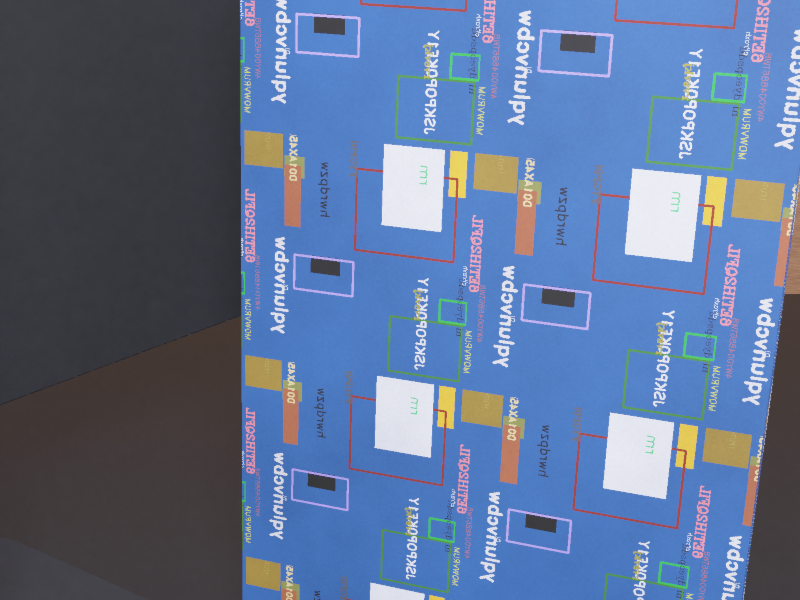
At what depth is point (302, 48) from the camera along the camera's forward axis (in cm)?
41.7

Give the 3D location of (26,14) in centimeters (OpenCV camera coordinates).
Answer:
(-13.3, -10.2, 45.0)

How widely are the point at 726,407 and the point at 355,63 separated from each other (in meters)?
0.164

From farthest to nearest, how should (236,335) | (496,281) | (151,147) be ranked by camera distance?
(236,335), (151,147), (496,281)

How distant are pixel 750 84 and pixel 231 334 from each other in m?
0.573

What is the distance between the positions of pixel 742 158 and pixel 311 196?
143 millimetres

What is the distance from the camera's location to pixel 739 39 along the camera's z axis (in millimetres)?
371

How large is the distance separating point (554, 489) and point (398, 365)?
68 millimetres

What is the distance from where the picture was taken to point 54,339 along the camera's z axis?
492mm

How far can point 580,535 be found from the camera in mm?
433

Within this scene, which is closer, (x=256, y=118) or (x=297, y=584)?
(x=256, y=118)

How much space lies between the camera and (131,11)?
49.1 centimetres

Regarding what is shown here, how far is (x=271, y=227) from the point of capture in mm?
439

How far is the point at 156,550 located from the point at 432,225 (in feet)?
0.862

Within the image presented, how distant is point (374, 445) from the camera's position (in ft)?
1.476

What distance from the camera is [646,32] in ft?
1.244

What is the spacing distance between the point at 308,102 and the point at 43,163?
0.114 m

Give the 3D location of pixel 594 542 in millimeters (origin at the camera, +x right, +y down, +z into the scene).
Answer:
(67, 83, 432)

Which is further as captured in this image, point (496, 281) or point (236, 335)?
point (236, 335)

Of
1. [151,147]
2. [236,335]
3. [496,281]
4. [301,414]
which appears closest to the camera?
[496,281]

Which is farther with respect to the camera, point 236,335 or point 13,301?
point 236,335

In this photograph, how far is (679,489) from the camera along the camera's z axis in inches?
16.41

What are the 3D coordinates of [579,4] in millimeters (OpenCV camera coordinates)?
(55, -90, 383)
